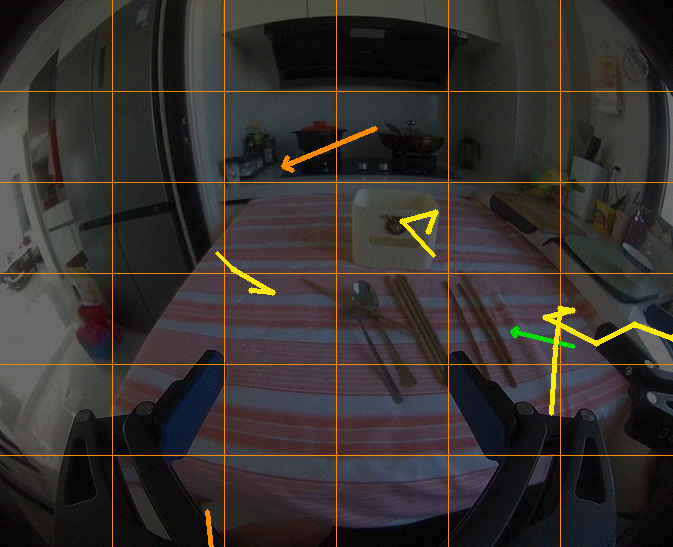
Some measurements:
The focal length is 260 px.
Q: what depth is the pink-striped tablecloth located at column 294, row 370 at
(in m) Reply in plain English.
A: From where the picture was taken, the pink-striped tablecloth located at column 294, row 370 is about 0.32 m away.
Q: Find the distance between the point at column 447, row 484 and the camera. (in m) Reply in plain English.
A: Measured from the camera, the point at column 447, row 484 is 0.18 m away.
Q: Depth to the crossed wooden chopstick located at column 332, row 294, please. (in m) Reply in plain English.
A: Along the camera's viewing axis, the crossed wooden chopstick located at column 332, row 294 is 0.44 m out.
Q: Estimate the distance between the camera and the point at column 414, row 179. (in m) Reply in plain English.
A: The point at column 414, row 179 sits 0.91 m from the camera.
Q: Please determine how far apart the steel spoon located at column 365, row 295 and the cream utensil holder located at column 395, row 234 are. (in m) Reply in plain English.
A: The distance of the steel spoon located at column 365, row 295 from the cream utensil holder located at column 395, row 234 is about 0.13 m.
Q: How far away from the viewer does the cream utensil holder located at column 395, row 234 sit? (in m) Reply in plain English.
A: In camera coordinates, the cream utensil holder located at column 395, row 234 has a depth of 0.46 m.
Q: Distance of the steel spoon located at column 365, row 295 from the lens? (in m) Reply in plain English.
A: The scene depth at the steel spoon located at column 365, row 295 is 0.41 m.
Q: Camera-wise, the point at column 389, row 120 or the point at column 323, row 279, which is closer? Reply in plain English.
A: Depth-wise, of the point at column 389, row 120 and the point at column 323, row 279, the nearer is the point at column 323, row 279.
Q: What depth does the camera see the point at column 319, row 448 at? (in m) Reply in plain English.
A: The depth of the point at column 319, row 448 is 0.23 m.
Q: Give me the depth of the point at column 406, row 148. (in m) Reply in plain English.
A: Relative to the camera, the point at column 406, row 148 sits at a depth of 0.99 m.
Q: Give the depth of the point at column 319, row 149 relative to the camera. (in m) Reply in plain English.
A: Relative to the camera, the point at column 319, row 149 sits at a depth of 1.06 m.
